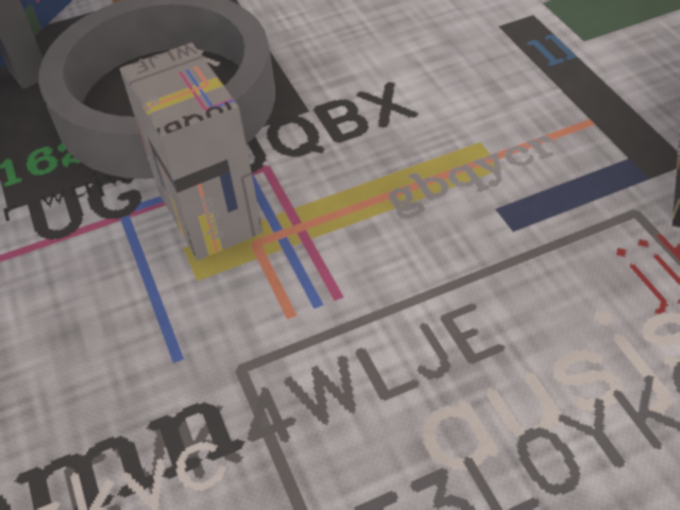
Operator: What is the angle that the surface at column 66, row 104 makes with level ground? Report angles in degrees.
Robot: 0
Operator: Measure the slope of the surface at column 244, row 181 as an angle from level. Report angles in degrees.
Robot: 90
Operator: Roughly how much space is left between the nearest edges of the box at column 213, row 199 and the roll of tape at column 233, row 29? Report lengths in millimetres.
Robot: 5
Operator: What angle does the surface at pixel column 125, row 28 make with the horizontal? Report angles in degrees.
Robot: 90
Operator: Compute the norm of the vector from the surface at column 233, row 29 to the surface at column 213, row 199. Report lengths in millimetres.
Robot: 110
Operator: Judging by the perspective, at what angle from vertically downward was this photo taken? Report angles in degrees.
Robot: 40
